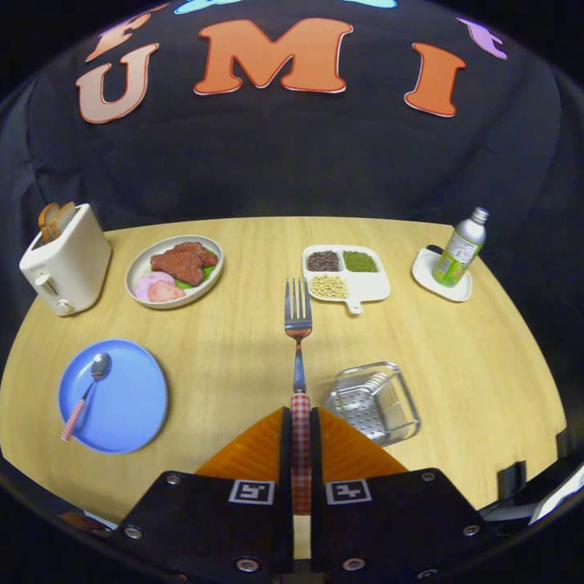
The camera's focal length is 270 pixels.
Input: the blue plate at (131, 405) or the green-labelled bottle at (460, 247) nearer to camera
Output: blue plate
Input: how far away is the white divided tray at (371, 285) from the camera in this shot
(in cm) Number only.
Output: 44.6
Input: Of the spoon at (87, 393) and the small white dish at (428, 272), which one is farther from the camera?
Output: small white dish
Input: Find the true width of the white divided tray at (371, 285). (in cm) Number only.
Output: 14.8
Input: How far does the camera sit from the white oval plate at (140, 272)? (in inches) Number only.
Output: 17.8
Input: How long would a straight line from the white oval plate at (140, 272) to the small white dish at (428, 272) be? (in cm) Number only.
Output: 57.1
